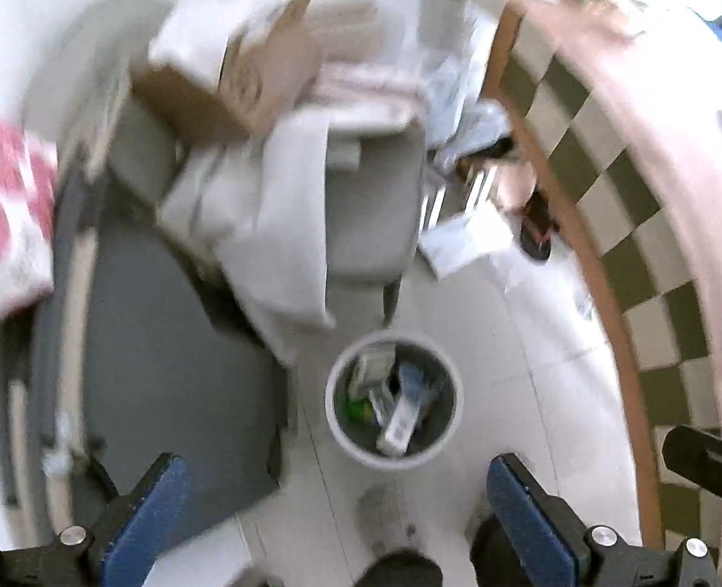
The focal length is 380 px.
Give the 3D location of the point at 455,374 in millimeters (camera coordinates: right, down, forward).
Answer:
(173, 144, 659)

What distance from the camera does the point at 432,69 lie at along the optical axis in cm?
66.8

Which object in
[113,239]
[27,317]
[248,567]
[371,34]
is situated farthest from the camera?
[248,567]

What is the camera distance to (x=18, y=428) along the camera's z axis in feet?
0.69

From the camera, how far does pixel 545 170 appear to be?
474 millimetres

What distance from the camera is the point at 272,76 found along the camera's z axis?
435 millimetres

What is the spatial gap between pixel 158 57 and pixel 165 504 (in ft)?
1.48

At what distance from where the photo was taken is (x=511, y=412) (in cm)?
87.6

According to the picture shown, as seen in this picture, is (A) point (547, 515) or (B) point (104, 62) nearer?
(A) point (547, 515)

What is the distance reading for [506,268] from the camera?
3.245ft

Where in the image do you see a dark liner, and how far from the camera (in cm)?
(435, 422), 71.2 cm

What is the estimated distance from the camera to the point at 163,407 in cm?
39.6

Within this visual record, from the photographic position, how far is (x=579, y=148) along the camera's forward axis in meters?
0.38

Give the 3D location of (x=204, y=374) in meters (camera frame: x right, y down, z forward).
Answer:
(-0.228, 0.115, 0.509)

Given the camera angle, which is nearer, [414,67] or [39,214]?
[39,214]

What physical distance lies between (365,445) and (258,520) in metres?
0.42

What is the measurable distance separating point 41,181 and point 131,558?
0.38 meters

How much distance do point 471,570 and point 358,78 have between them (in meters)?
1.10
